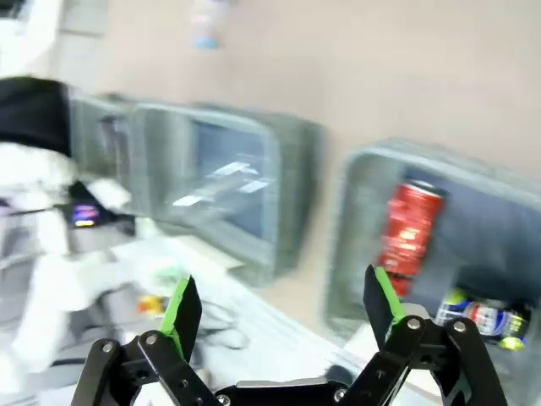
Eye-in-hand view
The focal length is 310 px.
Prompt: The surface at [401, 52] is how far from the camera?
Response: 30.7 cm

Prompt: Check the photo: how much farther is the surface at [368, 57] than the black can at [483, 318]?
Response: 8.3 cm

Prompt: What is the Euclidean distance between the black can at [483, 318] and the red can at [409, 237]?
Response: 12.4 cm

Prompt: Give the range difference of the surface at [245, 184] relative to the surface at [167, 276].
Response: -39.0 cm

